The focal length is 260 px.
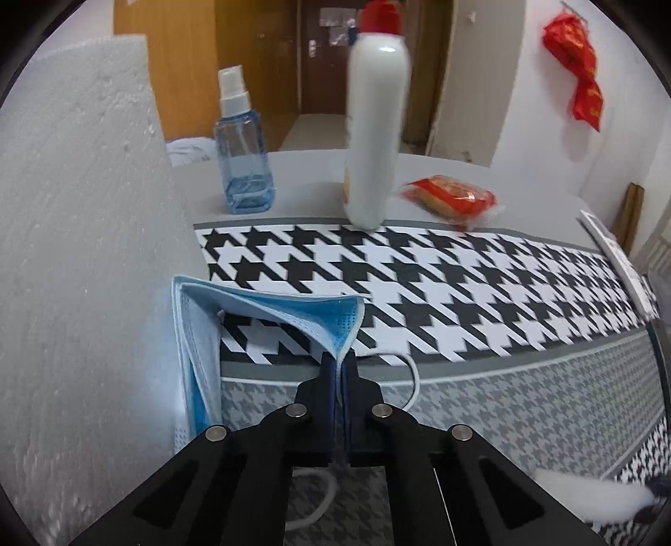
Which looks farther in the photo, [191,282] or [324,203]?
[324,203]

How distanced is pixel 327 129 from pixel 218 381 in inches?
116.81

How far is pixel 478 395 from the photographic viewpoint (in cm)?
11.9

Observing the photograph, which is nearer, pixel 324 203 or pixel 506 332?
pixel 506 332

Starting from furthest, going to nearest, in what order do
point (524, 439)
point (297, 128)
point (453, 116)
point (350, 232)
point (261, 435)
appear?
point (297, 128) > point (453, 116) > point (350, 232) > point (524, 439) > point (261, 435)

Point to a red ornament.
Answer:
(580, 90)

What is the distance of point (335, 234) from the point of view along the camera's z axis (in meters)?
0.194

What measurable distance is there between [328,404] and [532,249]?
0.239 m

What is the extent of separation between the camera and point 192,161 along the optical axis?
2.846 ft

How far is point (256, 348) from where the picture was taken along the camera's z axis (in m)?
0.135

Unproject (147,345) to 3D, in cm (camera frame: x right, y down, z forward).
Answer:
(-7.2, 2.0, 7.7)

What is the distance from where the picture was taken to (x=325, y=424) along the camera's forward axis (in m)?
0.073

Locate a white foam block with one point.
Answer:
(75,234)

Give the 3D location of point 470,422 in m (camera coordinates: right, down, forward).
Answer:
(0.070, 0.068, 0.110)

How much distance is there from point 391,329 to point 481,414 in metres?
0.072

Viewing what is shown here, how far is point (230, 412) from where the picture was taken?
0.368ft

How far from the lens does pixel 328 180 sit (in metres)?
0.246

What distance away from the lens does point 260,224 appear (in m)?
0.201

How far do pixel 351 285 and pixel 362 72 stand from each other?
0.134 m
